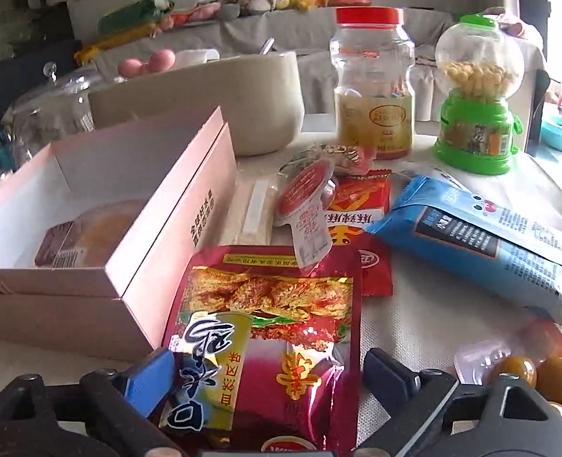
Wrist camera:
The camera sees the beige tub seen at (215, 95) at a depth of 31.7 centimeters.
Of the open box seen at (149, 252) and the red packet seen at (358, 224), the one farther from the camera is the red packet.
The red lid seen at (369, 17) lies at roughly 27.2 centimeters from the camera.
